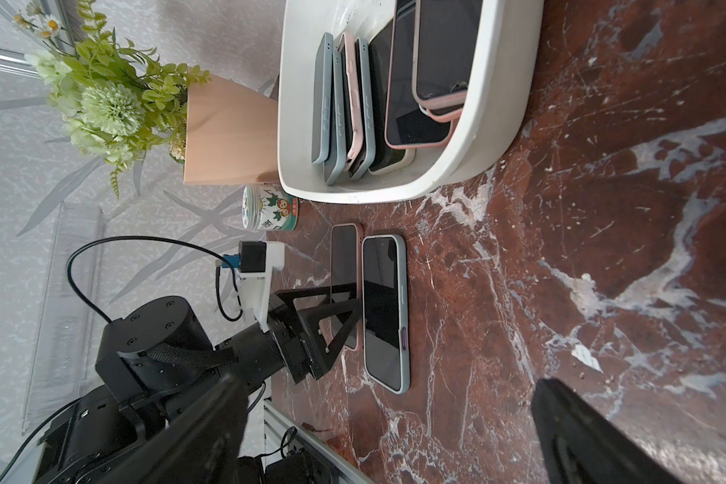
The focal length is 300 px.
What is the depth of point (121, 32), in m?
0.616
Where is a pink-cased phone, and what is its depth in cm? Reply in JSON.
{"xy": [346, 40], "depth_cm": 36.2}
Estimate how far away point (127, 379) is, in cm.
25.4
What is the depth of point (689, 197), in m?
0.144
